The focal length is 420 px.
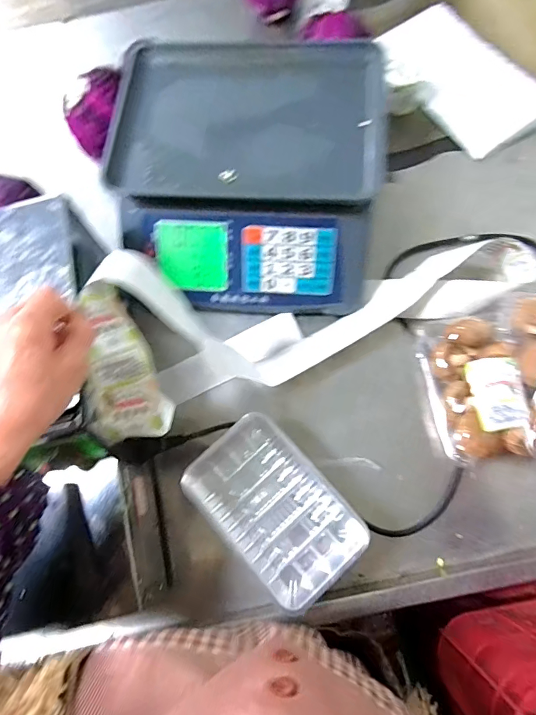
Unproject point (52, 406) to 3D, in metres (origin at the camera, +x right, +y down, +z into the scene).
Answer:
(-0.152, 0.034, 0.297)

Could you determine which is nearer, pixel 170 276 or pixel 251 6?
pixel 170 276

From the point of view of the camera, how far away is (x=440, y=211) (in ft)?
2.113

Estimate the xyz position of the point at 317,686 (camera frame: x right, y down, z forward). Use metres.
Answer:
(0.026, 0.172, 0.221)

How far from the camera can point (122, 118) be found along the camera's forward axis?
0.526 m

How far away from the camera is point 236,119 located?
0.538 m

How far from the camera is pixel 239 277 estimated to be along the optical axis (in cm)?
54.7

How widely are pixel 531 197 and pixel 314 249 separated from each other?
1.140 feet

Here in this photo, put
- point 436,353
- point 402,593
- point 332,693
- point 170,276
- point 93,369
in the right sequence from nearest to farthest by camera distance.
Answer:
1. point 332,693
2. point 93,369
3. point 402,593
4. point 436,353
5. point 170,276

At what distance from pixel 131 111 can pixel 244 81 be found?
152 millimetres

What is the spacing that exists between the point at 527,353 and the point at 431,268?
15.9 cm

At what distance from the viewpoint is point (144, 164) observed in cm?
52.2

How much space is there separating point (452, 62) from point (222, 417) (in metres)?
0.650

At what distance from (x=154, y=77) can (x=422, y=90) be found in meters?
0.407

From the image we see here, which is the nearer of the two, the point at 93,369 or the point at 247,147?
the point at 93,369

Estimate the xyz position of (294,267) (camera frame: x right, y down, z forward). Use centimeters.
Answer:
(3.3, -11.3, 53.1)

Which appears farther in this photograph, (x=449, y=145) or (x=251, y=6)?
(x=251, y=6)

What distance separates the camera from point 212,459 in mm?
466

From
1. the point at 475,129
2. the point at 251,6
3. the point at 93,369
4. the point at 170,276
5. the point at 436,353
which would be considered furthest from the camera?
the point at 251,6

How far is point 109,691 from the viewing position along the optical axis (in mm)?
227

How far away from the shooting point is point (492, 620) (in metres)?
0.396

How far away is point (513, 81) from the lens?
2.079 ft

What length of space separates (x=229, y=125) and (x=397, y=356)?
366 mm
